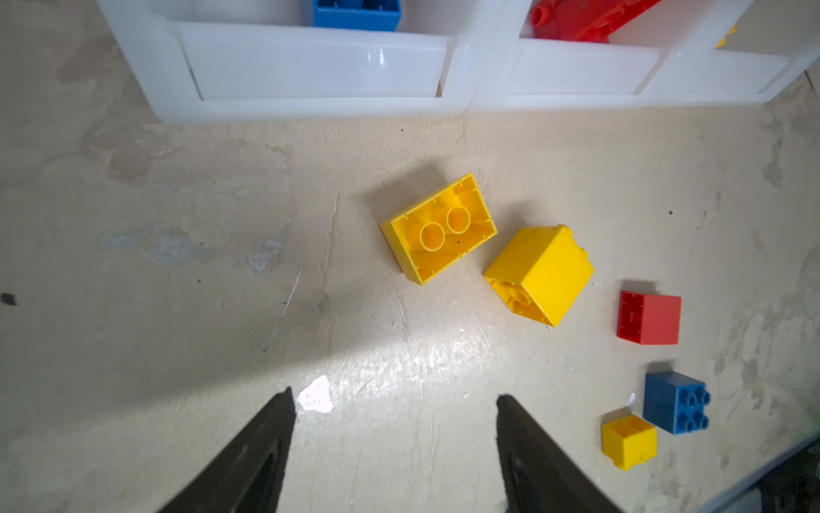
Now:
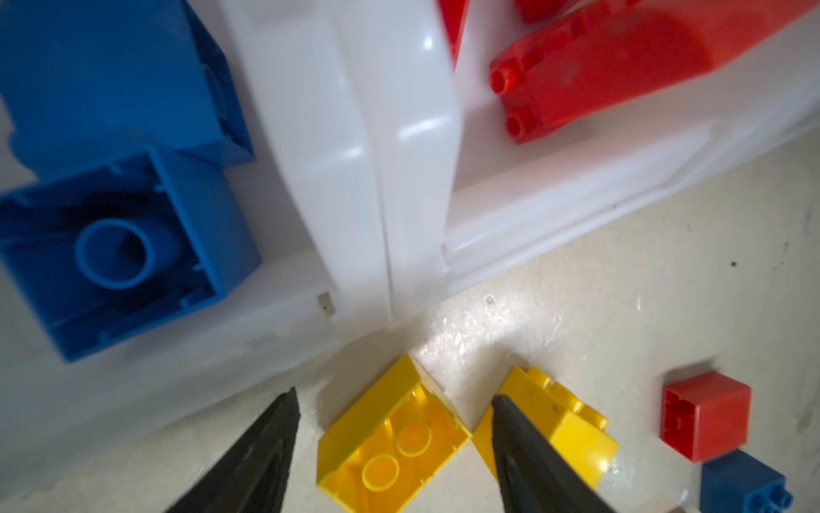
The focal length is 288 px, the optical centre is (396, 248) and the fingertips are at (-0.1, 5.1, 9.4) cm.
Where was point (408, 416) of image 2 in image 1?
[458, 198]
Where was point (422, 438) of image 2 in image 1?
[463, 221]
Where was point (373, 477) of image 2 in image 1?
[426, 238]
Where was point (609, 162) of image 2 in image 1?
[605, 45]
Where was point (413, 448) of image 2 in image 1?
[457, 227]
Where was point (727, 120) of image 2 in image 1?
[667, 48]
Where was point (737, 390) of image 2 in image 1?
[671, 298]
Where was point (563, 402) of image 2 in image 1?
[560, 228]
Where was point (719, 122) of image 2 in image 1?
[664, 50]
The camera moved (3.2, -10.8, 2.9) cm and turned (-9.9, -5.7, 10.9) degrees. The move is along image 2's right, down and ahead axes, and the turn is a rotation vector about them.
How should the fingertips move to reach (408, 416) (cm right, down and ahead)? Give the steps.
In image 1: (458, 198)
Lens distortion: small
Corrected for the turn = (458, 198) rotated by (9.9, 5.7, -10.9) degrees = (476, 128)
Shift in y = 128 - 416 = -288 px
Pixels from centre = 128 - 248 = -120 px
Depth = (focal length · move down - pixels from centre · move ahead) / shift = (288 · (-10.8) - (-120) · 2.9) / (-288) = (-3110.4 - (-348)) / (-288) = -2762.4 / (-288) = 9.6 cm
Right of the camera ≈ 0.4 cm
Down from the camera ≈ 5.2 cm
Offset = (right, down, depth) - fingertips = (0.4, 5.2, 9.6) - (-0.1, 5.1, 9.4) = (0.5, 0.1, 0.2) cm
Between the fingers? yes
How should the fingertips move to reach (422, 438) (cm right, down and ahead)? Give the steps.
In image 1: (463, 221)
Lens distortion: small
Corrected for the turn = (463, 221) rotated by (9.9, 5.7, -10.9) degrees = (485, 152)
Shift in y = 152 - 438 = -286 px
Pixels from centre = 152 - 248 = -96 px
Depth = (focal length · move down - pixels from centre · move ahead) / shift = (288 · (-10.8) - (-96) · 2.9) / (-286) = (-3110.4 - (-278.4)) / (-286) = -2832 / (-286) = 9.9 cm
Right of the camera ≈ 0.9 cm
Down from the camera ≈ 6.1 cm
Offset = (right, down, depth) - fingertips = (0.9, 6.1, 9.9) - (-0.1, 5.1, 9.4) = (1.0, 1.0, 0.5) cm
Between the fingers? maybe
